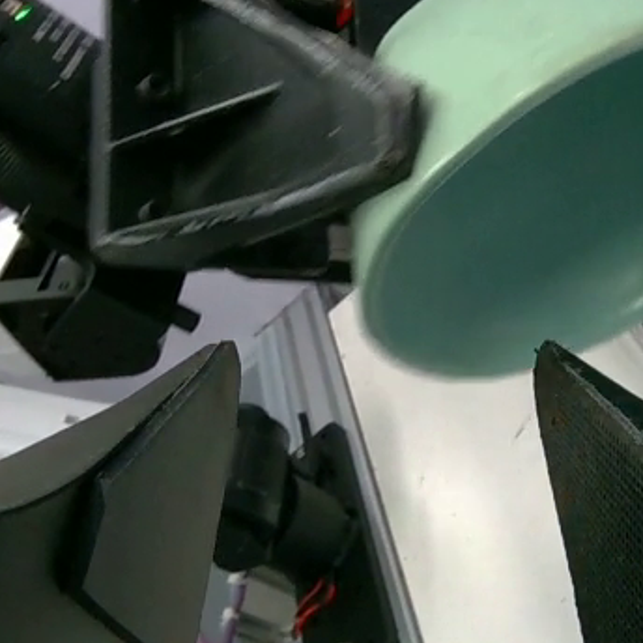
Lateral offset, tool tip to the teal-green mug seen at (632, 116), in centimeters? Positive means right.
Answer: 5.5
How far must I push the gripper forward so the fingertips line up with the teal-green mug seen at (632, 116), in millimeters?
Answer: 46
